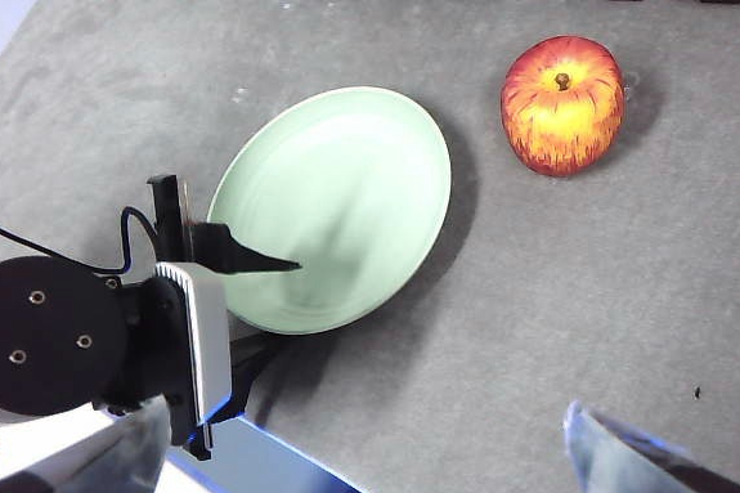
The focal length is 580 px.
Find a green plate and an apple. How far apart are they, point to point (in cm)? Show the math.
Green plate: at (337, 189), depth ≈ 45.0 cm
Apple: at (563, 90), depth ≈ 32.6 cm
Difference across the image ≈ 13.7 cm
Depth difference = 45.0 − 32.6 = 12.4 cm
Distance = √(difference across the image² + depth difference²) = √(13.7² + 12.4²) = 18.5 cm
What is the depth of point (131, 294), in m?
0.270
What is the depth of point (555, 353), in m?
0.339
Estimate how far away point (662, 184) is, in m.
0.348
